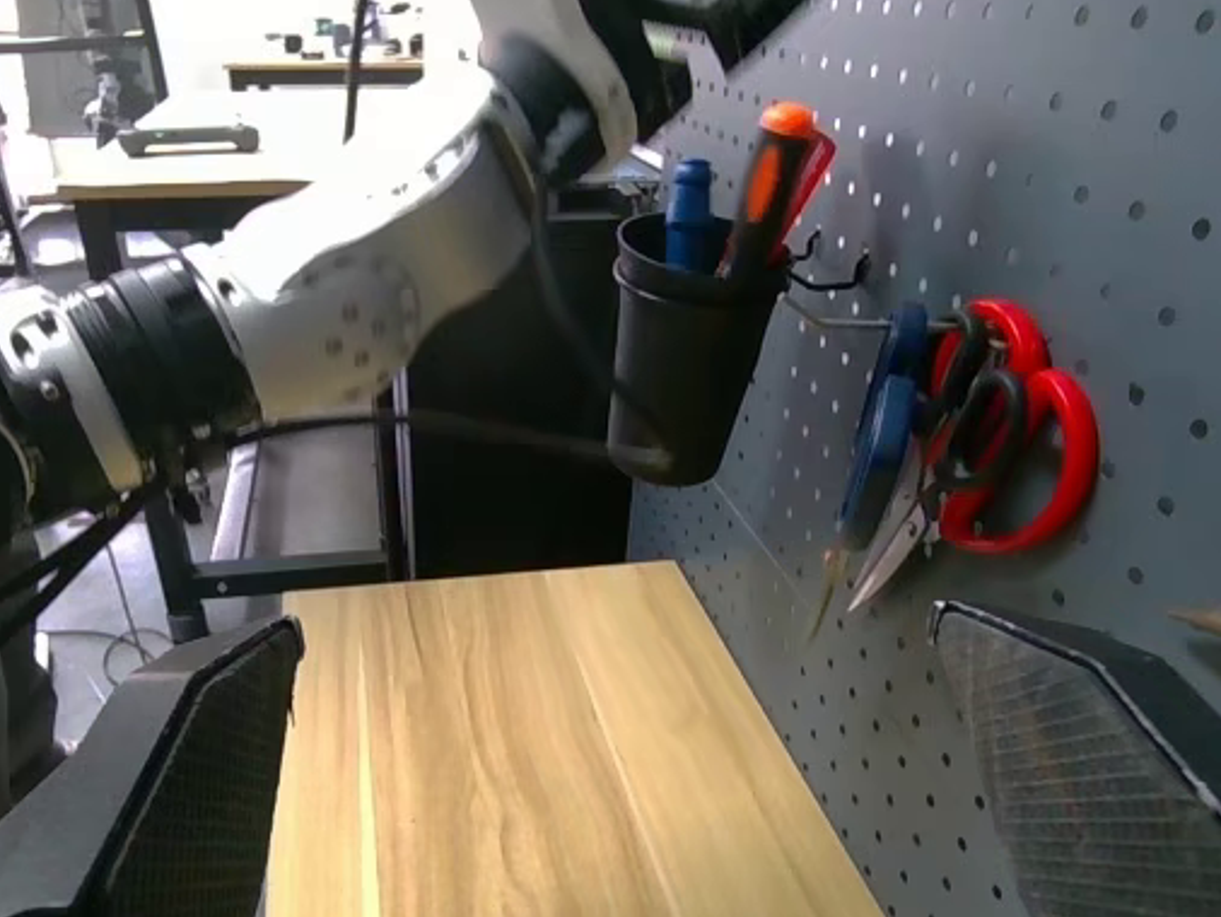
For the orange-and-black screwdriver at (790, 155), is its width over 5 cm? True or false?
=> false
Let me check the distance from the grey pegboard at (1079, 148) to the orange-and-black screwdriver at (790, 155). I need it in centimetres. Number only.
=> 11.3
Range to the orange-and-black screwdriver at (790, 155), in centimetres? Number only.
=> 37.1
